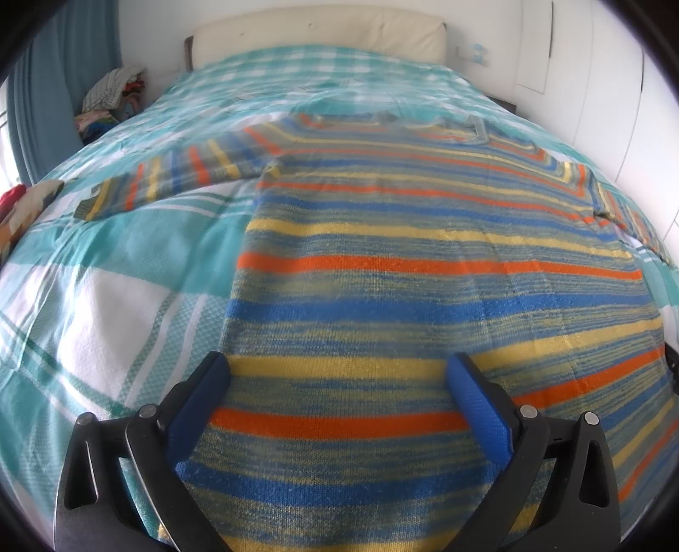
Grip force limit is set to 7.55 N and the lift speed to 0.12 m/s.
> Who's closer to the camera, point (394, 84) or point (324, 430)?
point (324, 430)
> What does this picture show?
A gripper is held over a multicoloured striped long-sleeved garment spread out on a bed.
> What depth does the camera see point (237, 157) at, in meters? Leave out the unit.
0.238
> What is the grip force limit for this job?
7.55 N
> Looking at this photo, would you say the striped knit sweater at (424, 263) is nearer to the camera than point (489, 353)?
no
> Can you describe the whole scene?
A bed with checked covers and a pale headboard fills most of the view, with a long-sleeved top laid flat on it. A curtain hangs on the left, next to a pile of fabric, and white cabinet-like panels line the right side. The two jaws of a gripper reach in from the bottom of the picture.
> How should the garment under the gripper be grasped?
Gently pinch a fold of fabric.
